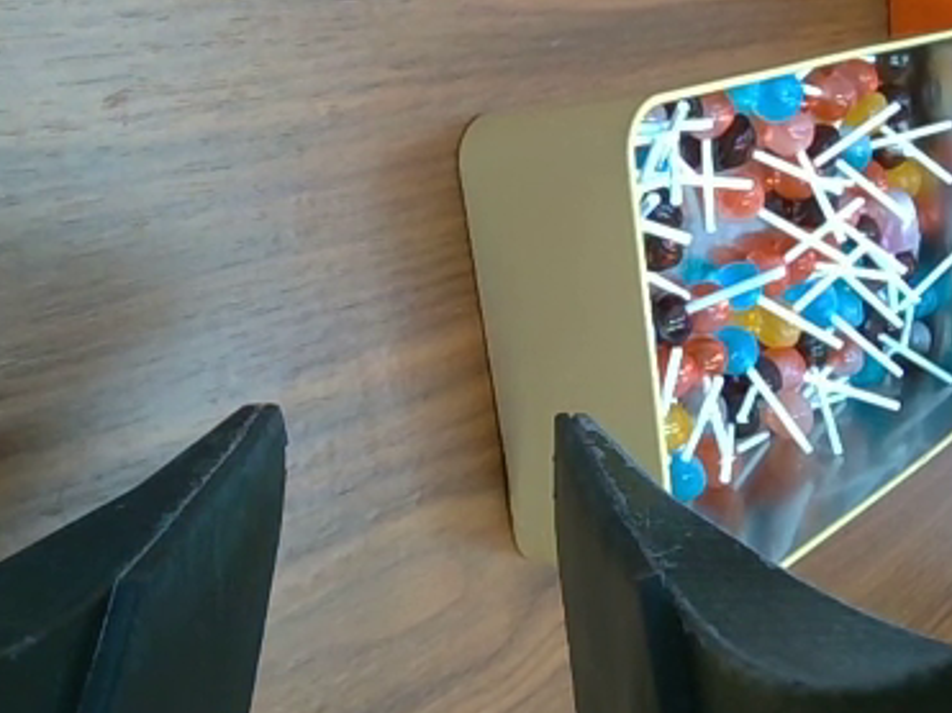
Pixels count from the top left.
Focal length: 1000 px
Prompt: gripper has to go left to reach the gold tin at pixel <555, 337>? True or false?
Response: false

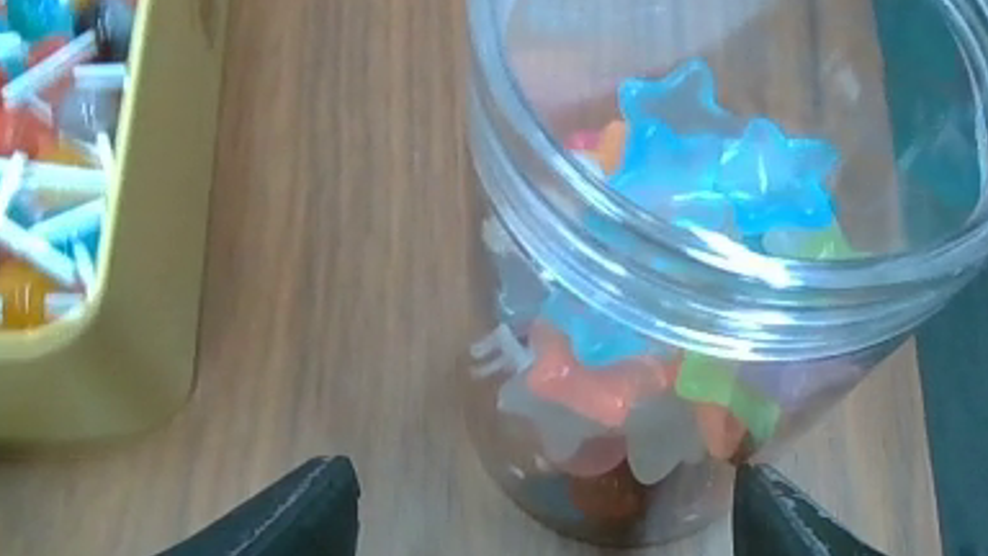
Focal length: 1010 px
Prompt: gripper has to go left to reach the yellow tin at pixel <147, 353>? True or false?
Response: true

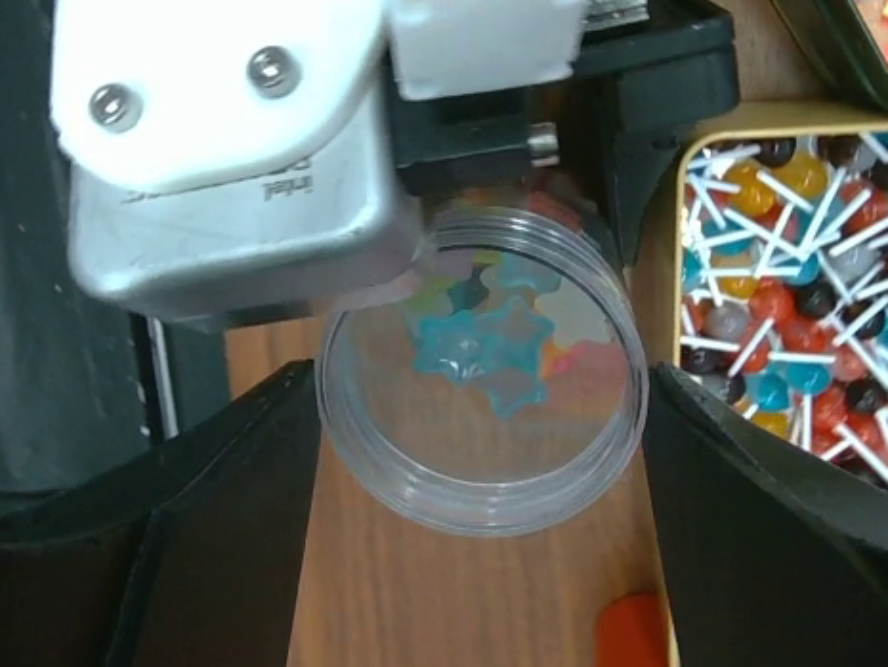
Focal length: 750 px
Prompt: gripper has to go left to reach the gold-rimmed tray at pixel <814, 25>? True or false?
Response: false

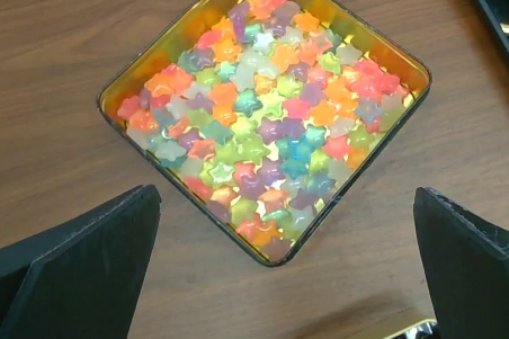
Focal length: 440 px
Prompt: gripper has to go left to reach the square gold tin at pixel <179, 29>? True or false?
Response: true

